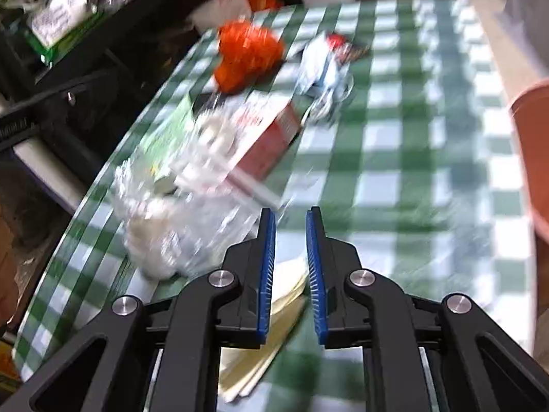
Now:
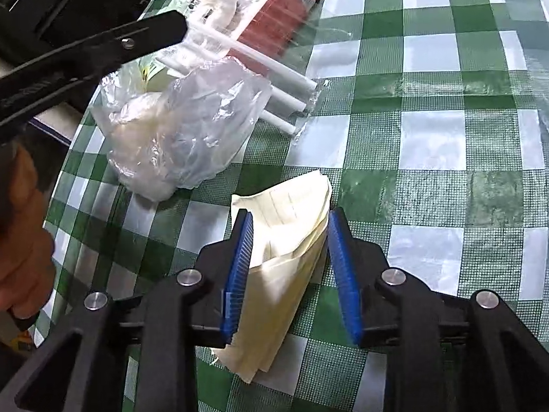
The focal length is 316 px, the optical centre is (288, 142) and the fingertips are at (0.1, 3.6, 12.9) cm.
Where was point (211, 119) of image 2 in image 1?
[213, 229]
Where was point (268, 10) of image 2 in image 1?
[258, 144]
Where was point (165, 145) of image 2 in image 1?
[174, 240]
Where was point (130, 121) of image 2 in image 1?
[148, 217]
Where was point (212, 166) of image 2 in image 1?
[211, 263]
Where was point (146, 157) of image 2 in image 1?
[157, 245]
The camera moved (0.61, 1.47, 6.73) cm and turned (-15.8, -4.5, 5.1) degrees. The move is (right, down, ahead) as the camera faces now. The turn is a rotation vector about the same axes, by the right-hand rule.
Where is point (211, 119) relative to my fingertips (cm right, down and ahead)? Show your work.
Match in image 1: (213, 229)
Lens distortion: small
With the camera's turn undone = (213, 229) rotated by (15.8, 4.5, -5.1) degrees = (245, 144)
Shift in x = 245 - 211 = 34 px
Pixels from centre = 245 - 288 = -43 px
Depth = (focal length * move right - pixels from centre * move ahead) / shift = (316 * 0.61 - (-43) * 6.73) / 34 = (192.76 - (-289.39)) / 34 = 482.15 / 34 = 14.2 cm
Right of the camera = (x - centre x) * depth / focal length = (211 - 288) * 14.2 / 316 = -3.5 cm
Down from the camera = (y - centre y) * depth / focal length = (119 - 142) * 14.2 / 316 = -1.0 cm
Offset = (right, down, depth) - fingertips = (-3.5, -1.0, 14.2) - (0.1, 3.6, 12.9) = (-3.6, -4.6, 1.3) cm
Between the fingers? no
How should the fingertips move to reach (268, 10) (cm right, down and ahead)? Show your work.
Match in image 1: (258, 144)
Lens distortion: too large to triangulate
Estimated depth: about 19.4 cm
Right of the camera: about -1.3 cm
Down from the camera: about -8.7 cm
Offset = (right, down, depth) - fingertips = (-1.3, -8.7, 19.4) - (0.1, 3.6, 12.9) = (-1.4, -12.3, 6.5) cm
Between the fingers? no
